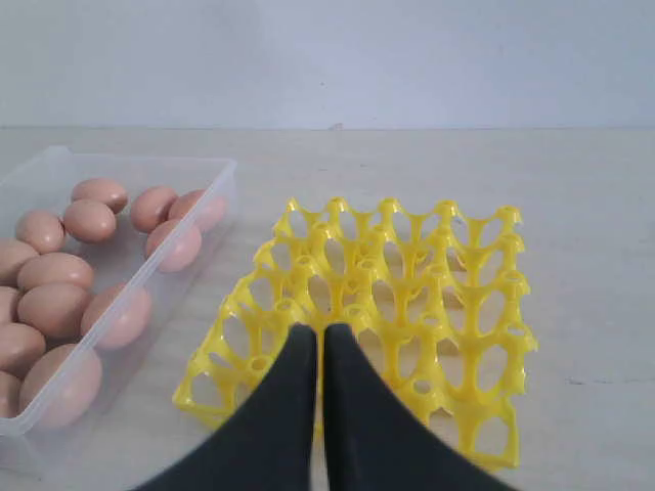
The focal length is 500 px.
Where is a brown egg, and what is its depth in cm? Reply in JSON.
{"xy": [39, 227], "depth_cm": 48.4}
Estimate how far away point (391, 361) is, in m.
0.332
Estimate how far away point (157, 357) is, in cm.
38.3
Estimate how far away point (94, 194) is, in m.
0.526
